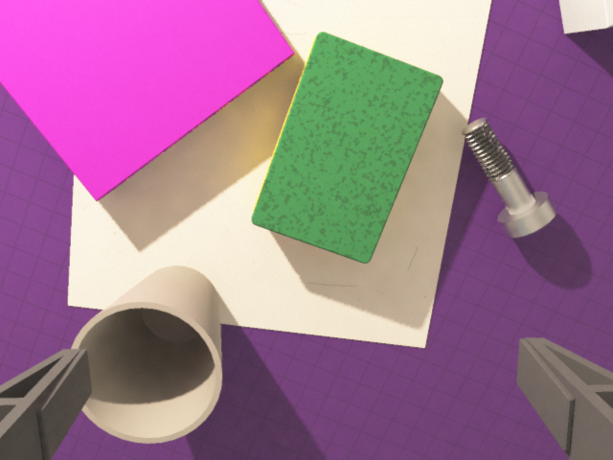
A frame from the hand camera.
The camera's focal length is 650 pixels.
Input: Looking at this photo, what's the depth of the bolt at (509,184) (cm)? Answer in a sentence.
Output: Seen from the camera, the bolt at (509,184) lies at a depth of 36.1 centimetres.
Input: What's the as-the-crow-flies distance from the point at (367,9) to the sponge at (345,148) (cm)? Answer in a sentence.
Output: The point at (367,9) and the sponge at (345,148) are 8.2 centimetres apart.
Input: From where the camera stands, is the point at (79,168) or the point at (284,394) closer? Answer in a sentence.
Output: Measured from the camera, the closer of the point at (79,168) and the point at (284,394) is the point at (79,168).
Input: Tell me how far into the scene the sponge at (345,148) sits, measured from the camera. (in cm) Answer in a sentence.
Output: In this image, the depth of the sponge at (345,148) is roughly 34.0 centimetres.
Input: Has the point at (498,336) got more than 80 centimetres of space between it and the camera?
Output: no
Input: Depth of the point at (367,9) from the viewer (cm)? Answer in a sentence.
Output: From the viewpoint of this photo, the point at (367,9) is 35.8 centimetres away.
Input: Report the depth value at the point at (401,159). (in cm) Answer in a sentence.
Output: The point at (401,159) is at a depth of 34.2 centimetres.
Input: For this image, determine the depth of the point at (586,224). (in cm) Answer in a sentence.
Output: From the viewpoint of this photo, the point at (586,224) is 39.2 centimetres away.
